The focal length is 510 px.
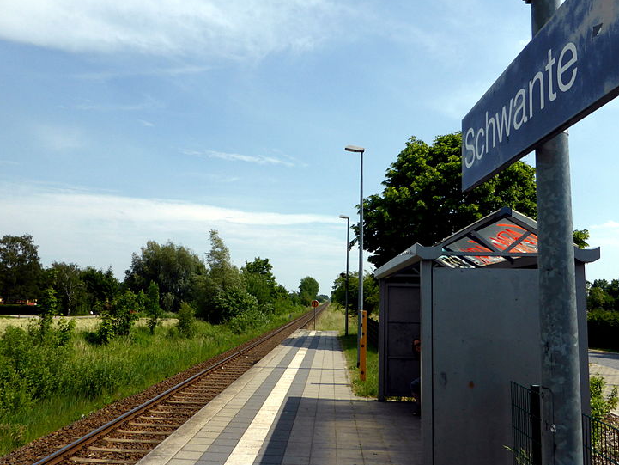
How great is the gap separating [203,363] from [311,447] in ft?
40.0

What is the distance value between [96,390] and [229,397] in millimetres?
3705

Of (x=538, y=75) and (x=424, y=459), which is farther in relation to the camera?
(x=424, y=459)

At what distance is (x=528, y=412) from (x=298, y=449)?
3.52m

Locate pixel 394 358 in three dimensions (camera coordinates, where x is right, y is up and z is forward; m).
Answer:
(1.85, -2.74, 11.10)

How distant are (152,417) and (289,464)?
3938mm

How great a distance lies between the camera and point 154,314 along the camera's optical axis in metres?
32.2

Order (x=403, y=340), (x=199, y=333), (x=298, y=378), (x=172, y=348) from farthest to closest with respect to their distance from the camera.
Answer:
(x=199, y=333), (x=172, y=348), (x=298, y=378), (x=403, y=340)

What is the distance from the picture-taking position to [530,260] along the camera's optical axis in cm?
708

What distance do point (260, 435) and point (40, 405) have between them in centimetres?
600

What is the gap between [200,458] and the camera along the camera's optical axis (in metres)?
6.79

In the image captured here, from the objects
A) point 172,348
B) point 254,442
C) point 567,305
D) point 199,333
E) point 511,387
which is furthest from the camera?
point 199,333

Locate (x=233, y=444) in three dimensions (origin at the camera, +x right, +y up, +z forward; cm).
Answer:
(-112, -314, 756)

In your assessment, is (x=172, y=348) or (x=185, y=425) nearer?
(x=185, y=425)

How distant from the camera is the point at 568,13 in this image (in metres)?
2.38

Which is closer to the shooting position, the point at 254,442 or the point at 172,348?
the point at 254,442

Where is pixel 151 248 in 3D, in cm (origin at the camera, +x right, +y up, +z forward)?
(-2044, -212, 6601)

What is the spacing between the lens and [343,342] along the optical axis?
1176 inches

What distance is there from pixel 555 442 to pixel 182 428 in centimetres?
704

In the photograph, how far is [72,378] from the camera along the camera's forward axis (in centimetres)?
1305

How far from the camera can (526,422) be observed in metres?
5.36

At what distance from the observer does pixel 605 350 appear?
3184 cm

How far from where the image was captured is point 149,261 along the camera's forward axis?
6581 cm
